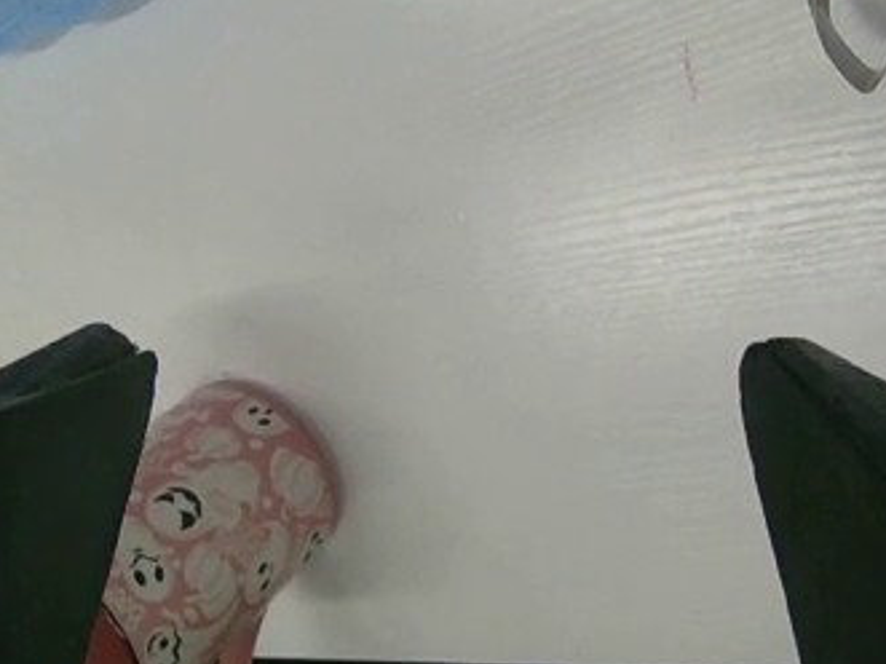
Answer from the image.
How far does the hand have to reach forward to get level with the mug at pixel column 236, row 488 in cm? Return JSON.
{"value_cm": 9.2}
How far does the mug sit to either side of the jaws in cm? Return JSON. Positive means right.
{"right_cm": -7.9}
